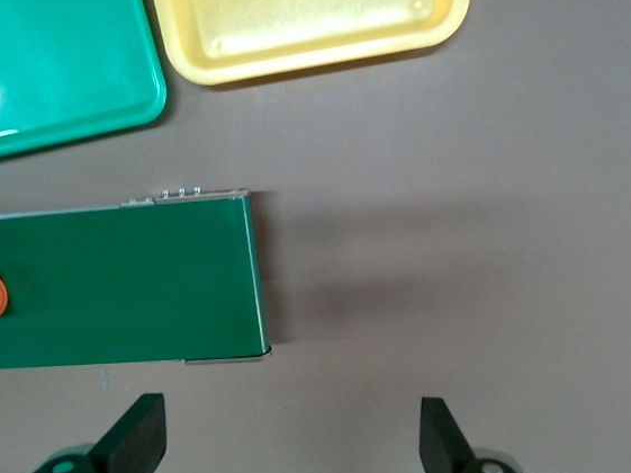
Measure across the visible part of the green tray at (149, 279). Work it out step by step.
Physical size ≈ 23.7 cm
Edges: (7, 286), (258, 274)
Size in the image = sqrt((258 - 7)^2 + (286 - 274)^2) = 251 px
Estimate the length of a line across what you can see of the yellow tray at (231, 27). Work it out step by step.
Physical size ≈ 25.4 cm
Edges: (162, 30), (453, 30)
Size in the image = 453 - 162 = 291 px
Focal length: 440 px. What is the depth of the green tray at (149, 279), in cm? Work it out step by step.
Distance from the camera = focal length * physical size / size in the image = 440 * 23.7 / 251 = 41.5 cm
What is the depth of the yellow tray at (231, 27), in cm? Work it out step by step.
Distance from the camera = focal length * physical size / size in the image = 440 * 25.4 / 291 = 38.4 cm
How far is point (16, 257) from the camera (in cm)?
39.4
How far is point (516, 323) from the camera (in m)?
0.46
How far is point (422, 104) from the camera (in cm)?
40.6
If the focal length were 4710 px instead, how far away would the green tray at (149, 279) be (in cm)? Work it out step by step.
Distance from the camera = focal length * physical size / size in the image = 4710 * 23.7 / 251 = 444.7 cm
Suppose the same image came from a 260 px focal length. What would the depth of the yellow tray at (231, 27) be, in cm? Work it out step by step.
Distance from the camera = focal length * physical size / size in the image = 260 * 25.4 / 291 = 22.7 cm
